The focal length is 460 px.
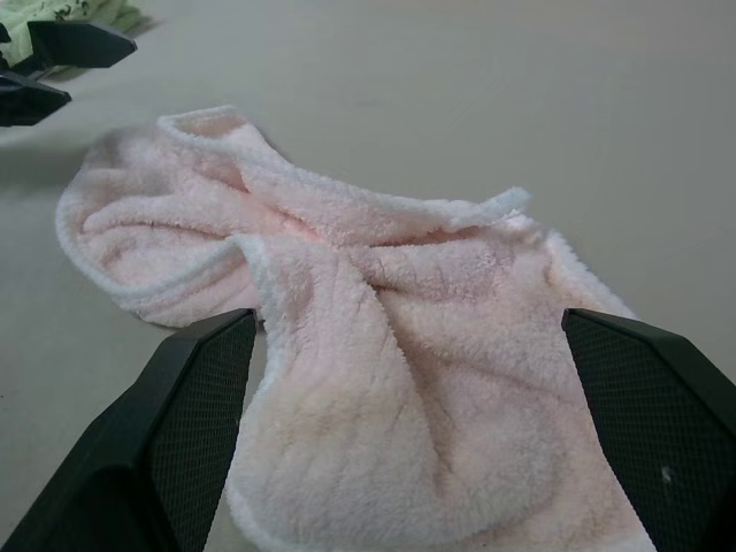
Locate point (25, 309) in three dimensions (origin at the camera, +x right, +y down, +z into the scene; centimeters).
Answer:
(-17.8, 1.8, 23.7)

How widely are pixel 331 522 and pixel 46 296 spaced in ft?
0.684

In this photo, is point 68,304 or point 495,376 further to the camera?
point 68,304

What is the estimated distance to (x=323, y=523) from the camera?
12.4cm

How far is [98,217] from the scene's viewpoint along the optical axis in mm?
257

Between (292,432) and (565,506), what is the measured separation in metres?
0.088

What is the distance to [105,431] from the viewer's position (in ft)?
0.196

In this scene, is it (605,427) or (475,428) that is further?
(475,428)

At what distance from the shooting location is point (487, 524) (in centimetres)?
13.1

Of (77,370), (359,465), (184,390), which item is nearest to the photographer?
(184,390)

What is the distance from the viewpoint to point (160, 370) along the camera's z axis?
69 mm

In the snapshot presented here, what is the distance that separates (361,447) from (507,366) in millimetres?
66

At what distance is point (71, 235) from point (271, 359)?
6.60 inches

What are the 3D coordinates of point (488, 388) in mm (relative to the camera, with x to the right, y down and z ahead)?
(46, 41, 166)

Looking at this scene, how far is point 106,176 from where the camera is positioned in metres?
0.279

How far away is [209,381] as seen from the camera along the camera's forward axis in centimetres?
7.6

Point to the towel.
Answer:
(380, 335)

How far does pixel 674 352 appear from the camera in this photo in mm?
72
